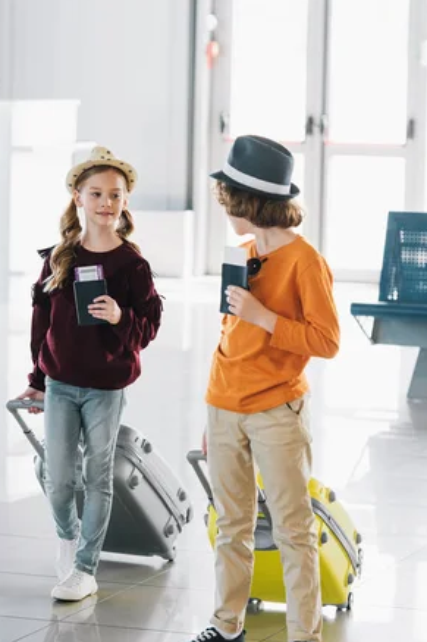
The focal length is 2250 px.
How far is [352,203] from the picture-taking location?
2542cm

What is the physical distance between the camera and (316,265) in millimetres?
5468

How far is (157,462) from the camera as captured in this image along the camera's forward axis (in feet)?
23.6

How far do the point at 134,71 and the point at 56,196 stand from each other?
3.63 metres

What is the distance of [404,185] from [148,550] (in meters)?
18.2

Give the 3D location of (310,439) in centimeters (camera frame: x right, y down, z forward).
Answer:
(24, 30, 560)

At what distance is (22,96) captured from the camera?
25.9 metres

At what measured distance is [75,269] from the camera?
6.30m

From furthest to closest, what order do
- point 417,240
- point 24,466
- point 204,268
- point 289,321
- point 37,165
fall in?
point 204,268, point 37,165, point 417,240, point 24,466, point 289,321

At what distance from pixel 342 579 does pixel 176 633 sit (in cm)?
55

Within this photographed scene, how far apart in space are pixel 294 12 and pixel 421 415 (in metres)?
13.9

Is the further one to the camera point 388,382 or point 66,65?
point 66,65

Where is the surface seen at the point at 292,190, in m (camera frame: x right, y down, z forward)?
(0.20, -0.33, 5.61)

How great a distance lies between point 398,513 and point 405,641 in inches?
95.2

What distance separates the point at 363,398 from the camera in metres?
13.0

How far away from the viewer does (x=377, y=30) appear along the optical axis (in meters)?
25.3

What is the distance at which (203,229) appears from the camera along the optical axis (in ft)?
83.5

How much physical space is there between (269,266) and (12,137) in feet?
49.1

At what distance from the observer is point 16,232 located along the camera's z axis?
20920 millimetres

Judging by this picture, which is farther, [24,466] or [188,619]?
[24,466]

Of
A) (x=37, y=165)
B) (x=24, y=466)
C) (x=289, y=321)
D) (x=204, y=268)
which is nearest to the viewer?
(x=289, y=321)

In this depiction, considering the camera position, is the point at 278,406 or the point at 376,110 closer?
the point at 278,406

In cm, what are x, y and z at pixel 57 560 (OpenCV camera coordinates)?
(-47, 72, 672)
